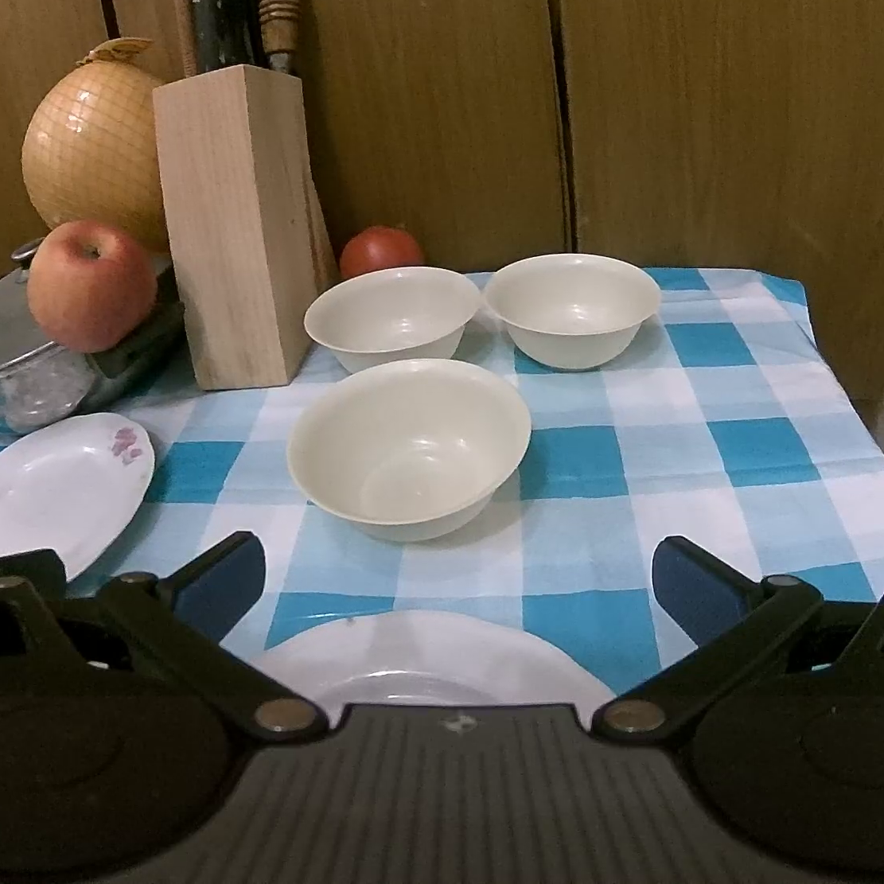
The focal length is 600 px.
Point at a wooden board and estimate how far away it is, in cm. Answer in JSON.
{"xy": [434, 131], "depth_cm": 44.4}
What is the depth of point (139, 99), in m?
0.332
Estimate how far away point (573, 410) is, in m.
0.344
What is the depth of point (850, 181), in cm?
42.2
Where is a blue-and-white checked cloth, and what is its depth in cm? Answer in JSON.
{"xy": [721, 433], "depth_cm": 31.4}
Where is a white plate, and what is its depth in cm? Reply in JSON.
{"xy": [66, 487], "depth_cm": 31.9}
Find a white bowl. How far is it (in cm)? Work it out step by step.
Position in the image: (406, 447)
Endpoints: (323, 396), (496, 488)
Apparent size = √((496 - 323)² + (488 - 396)²) = 196 px
True size ≈ 10.0 cm
Distance from the camera = focal length · true size / apparent size = 600 · 10.0 / 196 = 30.6 cm
